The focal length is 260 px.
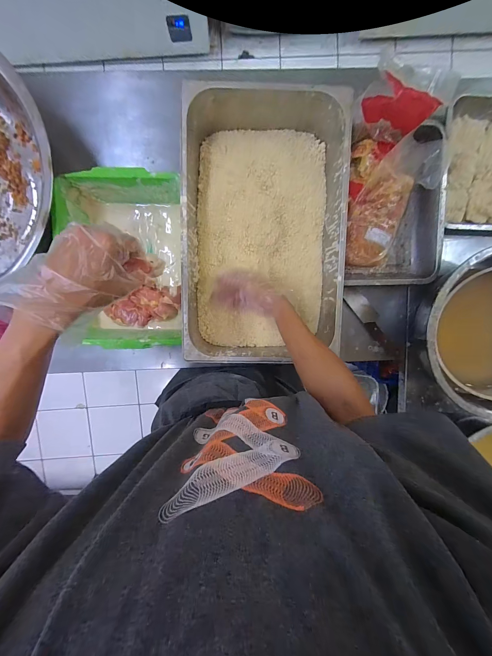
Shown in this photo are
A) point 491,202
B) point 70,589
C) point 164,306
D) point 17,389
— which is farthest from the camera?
point 491,202

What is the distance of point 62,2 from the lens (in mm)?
1485

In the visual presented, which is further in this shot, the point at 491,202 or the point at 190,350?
the point at 491,202

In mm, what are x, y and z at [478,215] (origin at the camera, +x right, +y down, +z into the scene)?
(638, -308, 725)

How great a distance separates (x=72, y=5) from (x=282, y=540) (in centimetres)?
261.3

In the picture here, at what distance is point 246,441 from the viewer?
1.006ft

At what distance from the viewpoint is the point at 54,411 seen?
167.4 centimetres

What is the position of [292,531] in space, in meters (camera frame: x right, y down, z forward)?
(0.035, 0.153, 0.199)

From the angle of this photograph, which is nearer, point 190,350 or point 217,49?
point 190,350

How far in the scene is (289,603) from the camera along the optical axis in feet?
0.495

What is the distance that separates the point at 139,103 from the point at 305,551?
87.6 centimetres

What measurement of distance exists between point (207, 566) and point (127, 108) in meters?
0.861

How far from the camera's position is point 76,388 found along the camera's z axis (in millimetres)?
1675

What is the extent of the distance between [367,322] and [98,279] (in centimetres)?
63.7

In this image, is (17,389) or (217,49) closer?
(17,389)

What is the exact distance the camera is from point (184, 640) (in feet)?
0.442

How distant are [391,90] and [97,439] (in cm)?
212.0

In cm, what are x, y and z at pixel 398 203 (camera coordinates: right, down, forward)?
(37.1, -30.1, 64.3)

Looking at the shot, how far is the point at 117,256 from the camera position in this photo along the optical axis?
30.7cm

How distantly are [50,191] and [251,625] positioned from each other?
0.682m

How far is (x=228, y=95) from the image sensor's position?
0.524 m

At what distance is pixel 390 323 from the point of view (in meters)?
0.672

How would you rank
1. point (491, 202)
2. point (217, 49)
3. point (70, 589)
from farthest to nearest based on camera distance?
point (217, 49)
point (491, 202)
point (70, 589)
